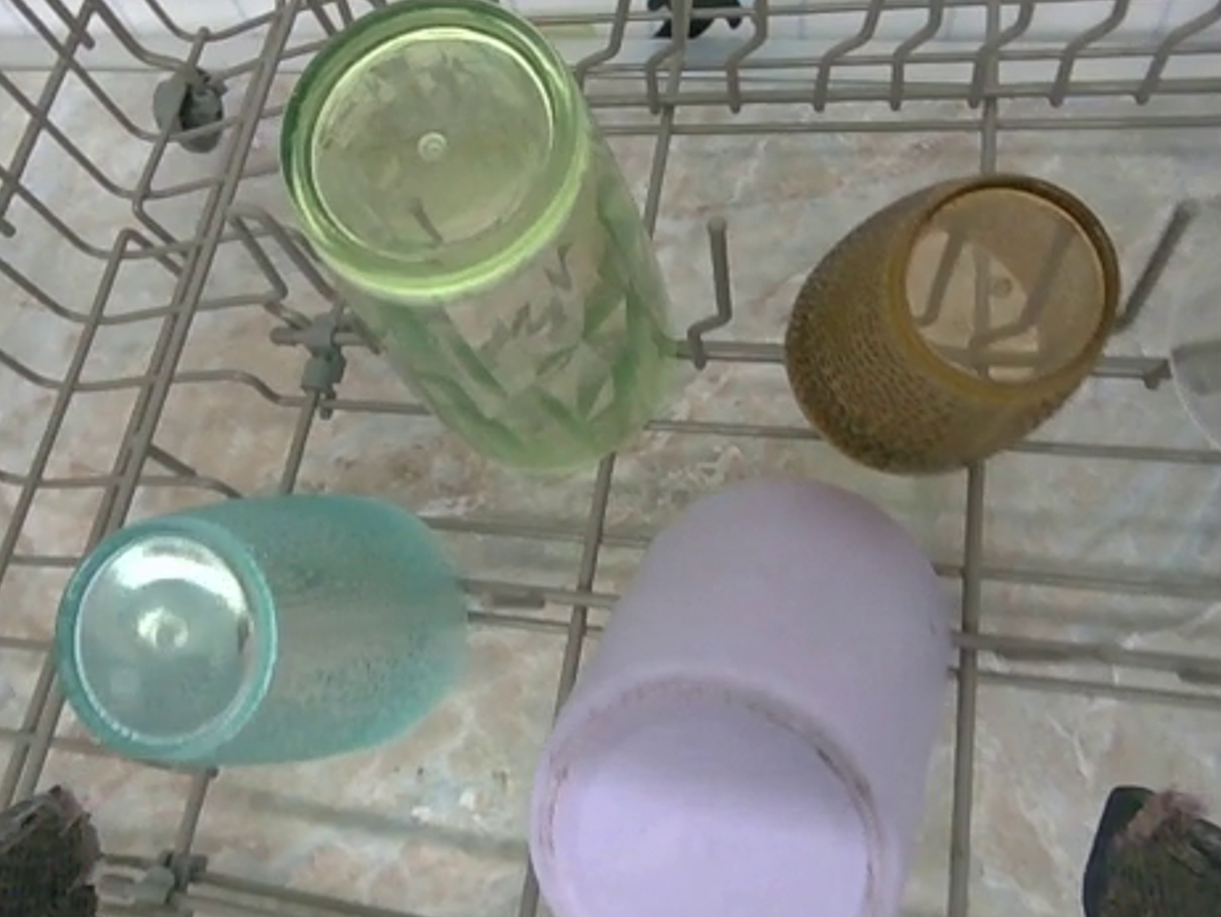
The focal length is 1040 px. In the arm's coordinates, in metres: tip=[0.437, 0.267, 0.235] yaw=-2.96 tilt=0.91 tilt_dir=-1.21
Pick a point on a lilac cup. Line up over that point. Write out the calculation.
Lilac cup: at (741, 751)
Where the gripper would land: (695, 897)
Offset right in the image ≈ 0.010 m
Offset up in the image ≈ 0.021 m
Image right, in the arm's axes = (cos(yaw), sin(yaw)) = (cos(-2.96), sin(-2.96)) = (-0.984, -0.181)
Image up, in the arm's axes = (-sin(yaw), cos(yaw)) = (0.181, -0.984)
Move = offset right * image right + offset up * image up = 0.010 * (-0.984, -0.181) + 0.021 * (0.181, -0.984) = (-0.006, -0.022) m
Goal = tip + move = (0.437, 0.267) + (-0.006, -0.022) = (0.431, 0.245) m
Length of the move = sqrt((-0.006)^2 + (-0.022)^2) = 0.023 m
Lined up already (within 0.02 m)? 0.023 >= 0.02, so no
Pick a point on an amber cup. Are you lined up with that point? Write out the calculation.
Amber cup: at (952, 315)
Where the gripper would land: (695, 897)
Offset right in the image ≈ 0.058 m
Offset up in the image ≈ 0.115 m
Image right, in the arm's axes = (cos(yaw), sin(yaw)) = (cos(-2.96), sin(-2.96)) = (-0.984, -0.181)
Image up, in the arm's axes = (-sin(yaw), cos(yaw)) = (0.181, -0.984)
Move = offset right * image right + offset up * image up = 0.058 * (-0.984, -0.181) + 0.115 * (0.181, -0.984) = (-0.036, -0.124) m
Goal = tip + move = (0.437, 0.267) + (-0.036, -0.124) = (0.401, 0.143) m
Length of the move = sqrt((-0.036)^2 + (-0.124)^2) = 0.129 m
Lined up (within 0.02 m)? 0.129 >= 0.02, so no
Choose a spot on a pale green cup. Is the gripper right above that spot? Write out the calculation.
Pale green cup: at (477, 210)
Where the gripper would land: (695, 897)
Offset right in the image ≈ -0.031 m
Offset up in the image ≈ 0.120 m
Image right, in the arm's axes = (cos(yaw), sin(yaw)) = (cos(-2.96), sin(-2.96)) = (-0.984, -0.181)
Image up, in the arm's axes = (-sin(yaw), cos(yaw)) = (0.181, -0.984)
Move = offset right * image right + offset up * image up = -0.031 * (-0.984, -0.181) + 0.120 * (0.181, -0.984) = (0.052, -0.112) m
Goal = tip + move = (0.437, 0.267) + (0.052, -0.112) = (0.489, 0.155) m
Length of the move = sqrt(0.052^2 + (-0.112)^2) = 0.123 m
Lined up (within 0.02 m)? 0.123 >= 0.02, so no
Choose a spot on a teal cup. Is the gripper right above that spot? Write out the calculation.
Teal cup: at (252, 627)
Where the gripper would land: (695, 897)
Offset right in the image ≈ -0.096 m
Offset up in the image ≈ 0.057 m
Image right, in the arm's axes = (cos(yaw), sin(yaw)) = (cos(-2.96), sin(-2.96)) = (-0.984, -0.181)
Image up, in the arm's axes = (-sin(yaw), cos(yaw)) = (0.181, -0.984)
Move = offset right * image right + offset up * image up = -0.096 * (-0.984, -0.181) + 0.057 * (0.181, -0.984) = (0.105, -0.039) m
Goal = tip + move = (0.437, 0.267) + (0.105, -0.039) = (0.542, 0.228) m
Length of the move = sqrt(0.105^2 + (-0.039)^2) = 0.112 m
Lined up (within 0.02 m)? 0.112 >= 0.02, so no
